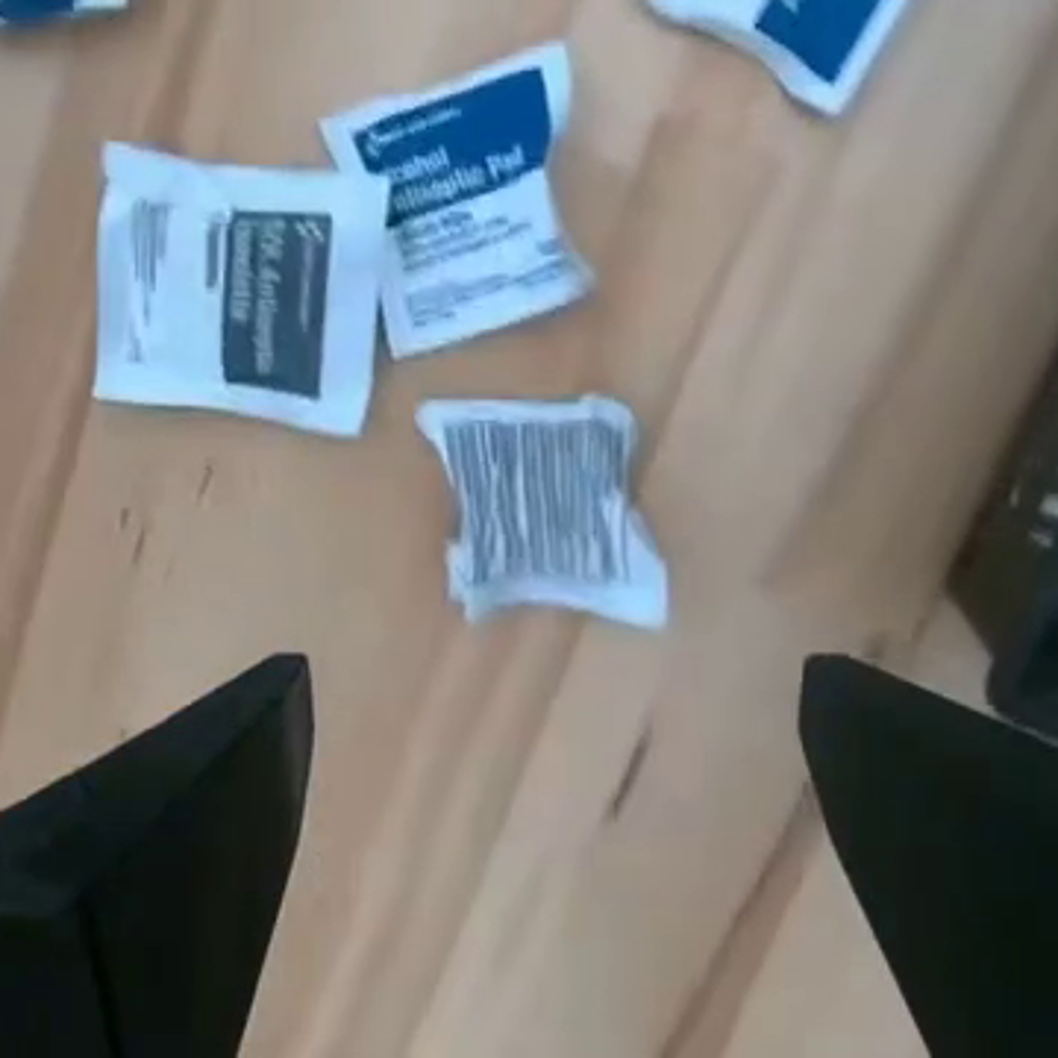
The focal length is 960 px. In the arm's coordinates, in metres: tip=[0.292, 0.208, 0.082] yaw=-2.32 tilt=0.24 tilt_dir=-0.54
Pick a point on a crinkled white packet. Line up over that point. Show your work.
Crinkled white packet: at (553, 548)
Where the gripper would land: (554, 581)
Offset right in the image ~ 0.000 m
Offset up in the image ~ 0.007 m
Image right, in the arm's axes = (cos(yaw), sin(yaw)) = (cos(-2.32), sin(-2.32)) = (-0.681, -0.732)
Image up, in the arm's axes = (-sin(yaw), cos(yaw)) = (0.732, -0.681)
Move = offset right * image right + offset up * image up = 0.000 * (-0.681, -0.732) + 0.007 * (0.732, -0.681) = (0.005, -0.005) m
Target = tip + move = (0.292, 0.208) + (0.005, -0.005) = (0.297, 0.203) m
Length of the move = sqrt(0.005**2 + (-0.005)**2) = 0.007 m
Lined up already (within 0.02 m)? 0.007 < 0.02, so yes
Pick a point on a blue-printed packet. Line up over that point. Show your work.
Blue-printed packet: at (489, 268)
Where the gripper would land: (554, 581)
Offset right in the image ~ -0.013 m
Offset up in the image ~ 0.063 m
Image right, in the arm's axes = (cos(yaw), sin(yaw)) = (cos(-2.32), sin(-2.32)) = (-0.681, -0.732)
Image up, in the arm's axes = (-sin(yaw), cos(yaw)) = (0.732, -0.681)
Move = offset right * image right + offset up * image up = -0.013 * (-0.681, -0.732) + 0.063 * (0.732, -0.681) = (0.055, -0.033) m
Target = tip + move = (0.292, 0.208) + (0.055, -0.033) = (0.347, 0.175) m
Length of the move = sqrt(0.055**2 + (-0.033)**2) = 0.064 m
Lined up already (within 0.02 m)? 0.064 >= 0.02, so no
